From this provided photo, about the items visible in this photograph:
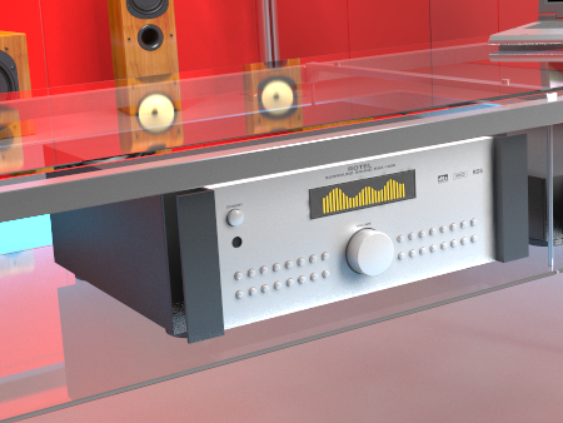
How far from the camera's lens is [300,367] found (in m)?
2.31

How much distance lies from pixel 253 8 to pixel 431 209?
390cm

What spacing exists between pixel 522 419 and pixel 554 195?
804mm

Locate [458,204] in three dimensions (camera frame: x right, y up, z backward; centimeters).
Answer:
(19, 1, -121)

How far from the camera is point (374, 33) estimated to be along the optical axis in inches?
210

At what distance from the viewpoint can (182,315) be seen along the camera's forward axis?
1.08 meters

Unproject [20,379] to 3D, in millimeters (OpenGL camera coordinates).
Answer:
(-240, -154, -1028)

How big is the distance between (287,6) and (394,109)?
159 inches

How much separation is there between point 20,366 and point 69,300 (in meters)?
0.19

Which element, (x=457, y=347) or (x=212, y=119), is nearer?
(x=212, y=119)

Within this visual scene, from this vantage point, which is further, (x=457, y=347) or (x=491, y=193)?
(x=457, y=347)

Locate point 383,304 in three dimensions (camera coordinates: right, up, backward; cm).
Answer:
(11, -10, -118)

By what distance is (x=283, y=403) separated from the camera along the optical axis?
7.02ft

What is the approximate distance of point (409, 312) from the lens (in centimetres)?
115

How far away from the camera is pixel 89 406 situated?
218 centimetres

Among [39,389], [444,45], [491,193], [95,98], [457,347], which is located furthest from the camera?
[457,347]

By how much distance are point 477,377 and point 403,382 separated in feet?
0.48

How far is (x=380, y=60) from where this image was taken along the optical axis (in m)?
1.56

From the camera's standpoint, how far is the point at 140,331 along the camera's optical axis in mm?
1140

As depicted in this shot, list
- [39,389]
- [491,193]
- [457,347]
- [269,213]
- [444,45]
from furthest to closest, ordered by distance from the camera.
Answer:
[457,347]
[444,45]
[491,193]
[269,213]
[39,389]

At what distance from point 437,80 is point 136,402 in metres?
1.12

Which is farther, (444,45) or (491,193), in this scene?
(444,45)

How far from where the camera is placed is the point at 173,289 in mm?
1065
